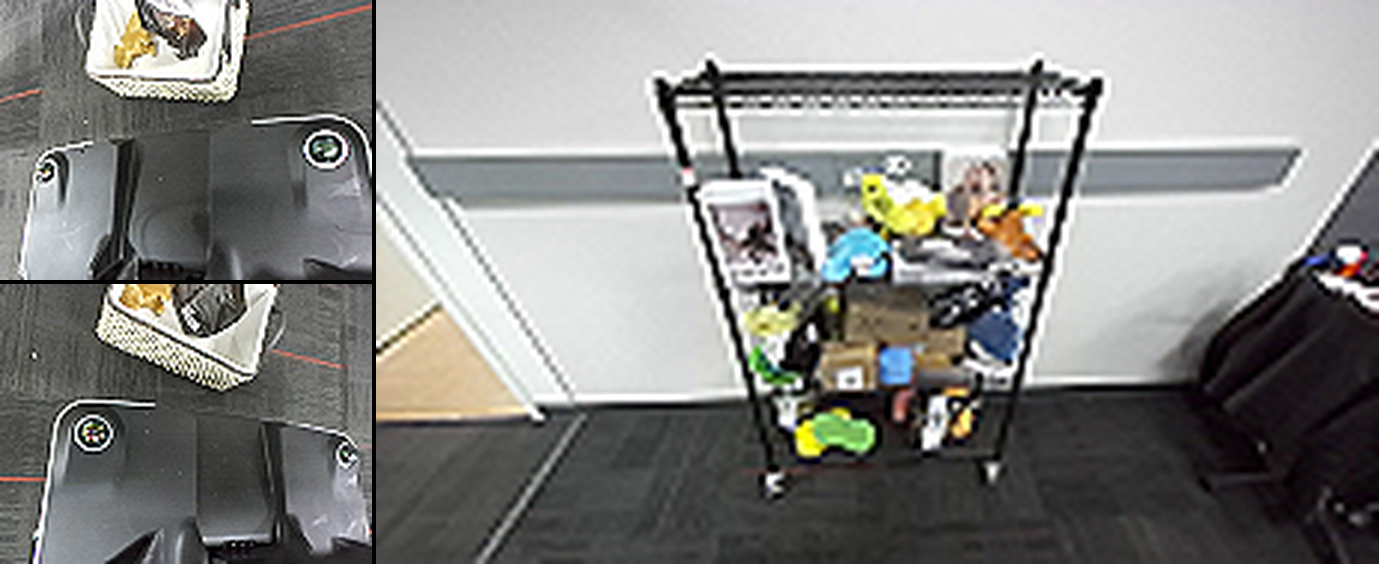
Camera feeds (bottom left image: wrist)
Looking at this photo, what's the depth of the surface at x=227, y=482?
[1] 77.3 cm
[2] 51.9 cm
[2] 51.9 cm

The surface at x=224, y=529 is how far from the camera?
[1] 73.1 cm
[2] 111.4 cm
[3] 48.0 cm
[3] 48.0 cm

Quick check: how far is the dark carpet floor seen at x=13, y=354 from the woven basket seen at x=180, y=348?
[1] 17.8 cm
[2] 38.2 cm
[2] 38.2 cm

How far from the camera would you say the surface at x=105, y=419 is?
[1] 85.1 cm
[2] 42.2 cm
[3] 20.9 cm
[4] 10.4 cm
[2] 42.2 cm

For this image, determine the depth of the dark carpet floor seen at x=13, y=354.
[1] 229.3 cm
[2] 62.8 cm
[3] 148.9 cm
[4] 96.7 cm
[2] 62.8 cm

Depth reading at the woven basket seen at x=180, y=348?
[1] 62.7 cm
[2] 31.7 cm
[1] 62.7 cm

